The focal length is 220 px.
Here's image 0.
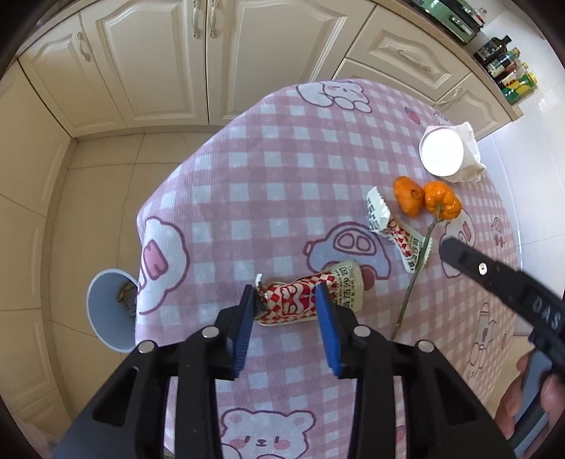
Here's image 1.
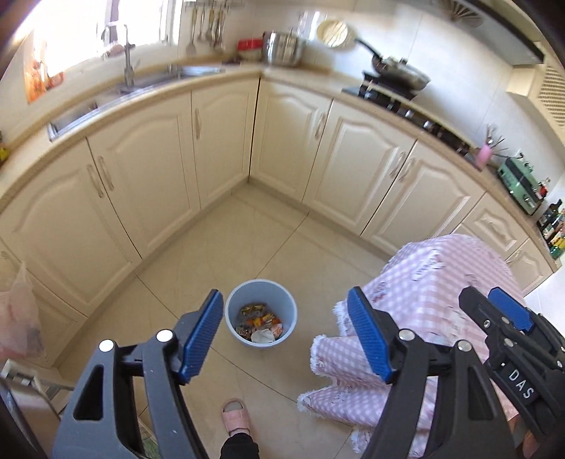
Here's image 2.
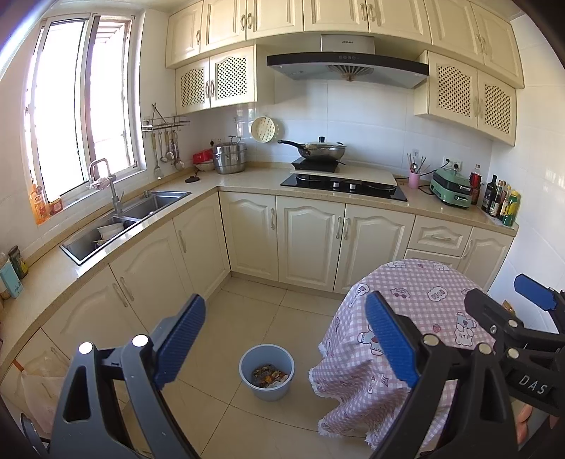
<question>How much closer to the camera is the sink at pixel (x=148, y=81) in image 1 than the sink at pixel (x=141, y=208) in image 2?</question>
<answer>46.9 cm</answer>
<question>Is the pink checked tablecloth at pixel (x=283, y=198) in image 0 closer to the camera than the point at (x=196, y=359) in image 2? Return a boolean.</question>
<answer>true</answer>
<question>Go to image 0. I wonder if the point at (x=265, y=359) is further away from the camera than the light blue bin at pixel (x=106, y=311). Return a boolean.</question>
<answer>false</answer>
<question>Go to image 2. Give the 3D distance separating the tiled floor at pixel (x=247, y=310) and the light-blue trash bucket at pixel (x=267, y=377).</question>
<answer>56.8 cm</answer>
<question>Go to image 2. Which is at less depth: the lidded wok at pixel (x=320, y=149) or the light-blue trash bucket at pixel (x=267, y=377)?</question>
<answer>the light-blue trash bucket</answer>
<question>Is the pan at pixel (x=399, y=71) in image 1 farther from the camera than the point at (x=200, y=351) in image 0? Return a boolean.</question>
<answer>true</answer>
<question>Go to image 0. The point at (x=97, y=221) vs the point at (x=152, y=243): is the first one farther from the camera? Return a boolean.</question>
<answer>true</answer>
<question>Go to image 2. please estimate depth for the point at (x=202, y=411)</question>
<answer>78.5 cm</answer>
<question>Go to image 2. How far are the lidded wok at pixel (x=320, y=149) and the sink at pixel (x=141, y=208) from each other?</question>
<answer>121.7 cm</answer>
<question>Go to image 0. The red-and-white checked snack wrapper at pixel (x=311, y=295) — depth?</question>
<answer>12.3 cm</answer>
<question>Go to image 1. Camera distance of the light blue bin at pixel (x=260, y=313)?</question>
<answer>88.5 cm</answer>
